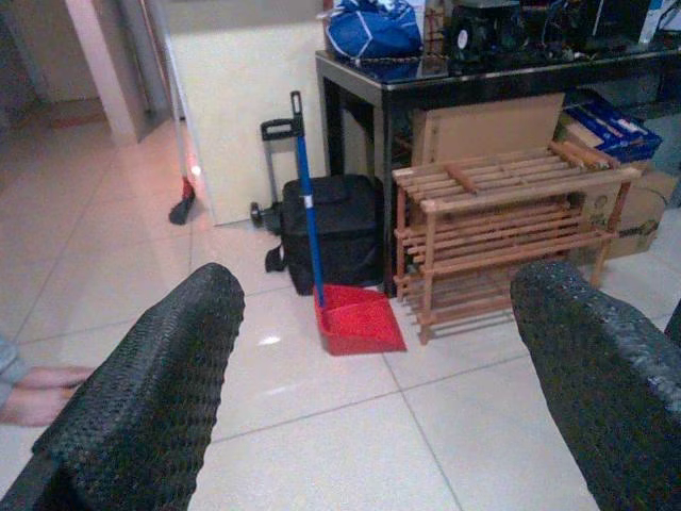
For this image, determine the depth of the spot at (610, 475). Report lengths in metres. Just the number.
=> 0.065
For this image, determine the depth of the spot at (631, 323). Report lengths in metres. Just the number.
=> 0.065
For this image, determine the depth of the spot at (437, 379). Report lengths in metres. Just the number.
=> 1.103
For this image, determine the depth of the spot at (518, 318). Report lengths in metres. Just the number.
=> 0.096
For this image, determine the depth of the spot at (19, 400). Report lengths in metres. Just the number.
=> 1.028
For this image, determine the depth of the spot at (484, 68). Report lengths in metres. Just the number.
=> 1.140
